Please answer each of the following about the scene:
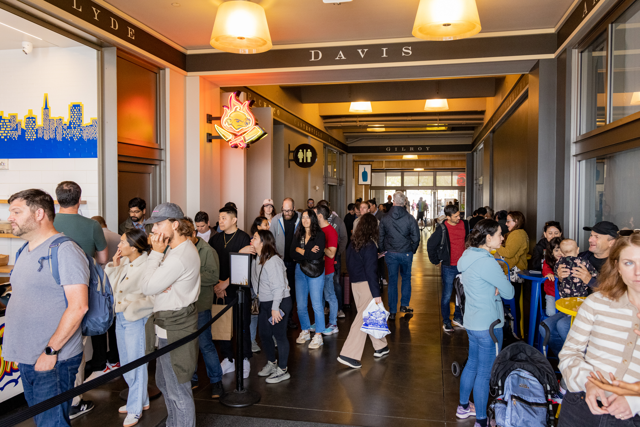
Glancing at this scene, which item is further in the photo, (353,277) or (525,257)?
(525,257)

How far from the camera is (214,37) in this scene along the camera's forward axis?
4742mm

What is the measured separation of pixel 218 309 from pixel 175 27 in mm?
4014

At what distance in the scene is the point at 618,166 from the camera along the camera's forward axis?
4527 millimetres

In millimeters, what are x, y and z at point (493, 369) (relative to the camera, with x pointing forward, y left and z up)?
(2797, -1106, -997)

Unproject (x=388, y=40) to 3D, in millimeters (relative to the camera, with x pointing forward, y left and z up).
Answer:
(6430, -999, 2529)

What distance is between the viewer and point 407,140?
19.4 metres

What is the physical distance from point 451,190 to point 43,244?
23.4m

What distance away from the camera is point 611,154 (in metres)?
4.63

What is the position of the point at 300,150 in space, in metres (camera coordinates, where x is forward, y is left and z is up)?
(11.38, 0.51, 1.64)

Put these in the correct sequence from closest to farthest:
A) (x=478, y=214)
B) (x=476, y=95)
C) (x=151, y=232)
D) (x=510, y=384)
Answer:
(x=510, y=384)
(x=151, y=232)
(x=478, y=214)
(x=476, y=95)

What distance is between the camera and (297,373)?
4.28 m

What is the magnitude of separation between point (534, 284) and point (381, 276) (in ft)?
11.8

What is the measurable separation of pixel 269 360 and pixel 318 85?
923cm

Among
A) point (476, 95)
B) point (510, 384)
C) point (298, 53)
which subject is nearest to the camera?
point (510, 384)

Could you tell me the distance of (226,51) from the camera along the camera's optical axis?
5.46 m

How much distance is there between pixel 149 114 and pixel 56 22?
69.8 inches

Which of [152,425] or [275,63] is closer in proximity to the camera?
[152,425]

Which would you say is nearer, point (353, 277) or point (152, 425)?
point (152, 425)

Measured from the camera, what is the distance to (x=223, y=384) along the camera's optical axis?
4.07 m

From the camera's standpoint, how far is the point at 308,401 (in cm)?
372

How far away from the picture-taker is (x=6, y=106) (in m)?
6.20

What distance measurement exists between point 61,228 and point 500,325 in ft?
11.8
